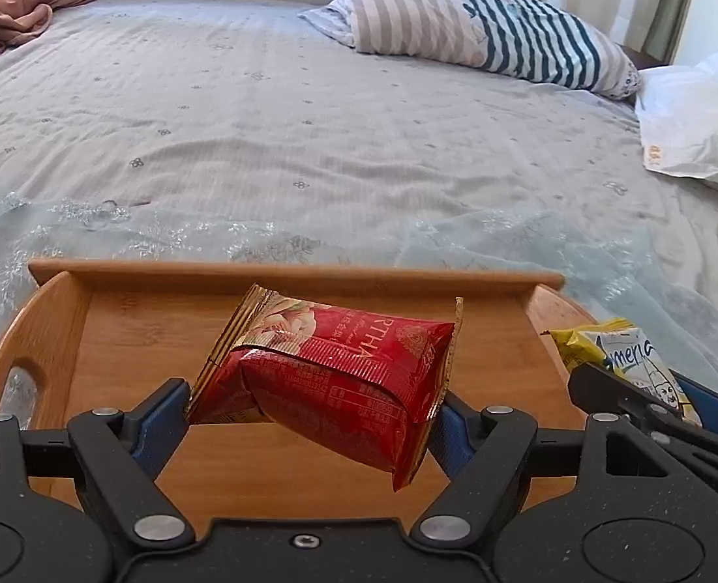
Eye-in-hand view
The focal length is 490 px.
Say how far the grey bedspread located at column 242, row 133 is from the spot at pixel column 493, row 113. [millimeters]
476

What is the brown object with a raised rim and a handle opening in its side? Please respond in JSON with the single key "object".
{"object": "wooden tray"}

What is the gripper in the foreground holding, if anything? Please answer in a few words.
A red and gold packet

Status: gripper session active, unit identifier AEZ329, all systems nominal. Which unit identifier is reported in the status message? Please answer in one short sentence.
The reported unit identifier is AEZ329.

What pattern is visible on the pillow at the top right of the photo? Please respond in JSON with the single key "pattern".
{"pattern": "stripes"}

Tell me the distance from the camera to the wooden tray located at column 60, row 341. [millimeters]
226

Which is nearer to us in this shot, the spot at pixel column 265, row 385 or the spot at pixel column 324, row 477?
spot at pixel column 265, row 385

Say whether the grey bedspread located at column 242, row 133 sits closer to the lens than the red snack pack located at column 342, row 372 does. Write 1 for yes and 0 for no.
0

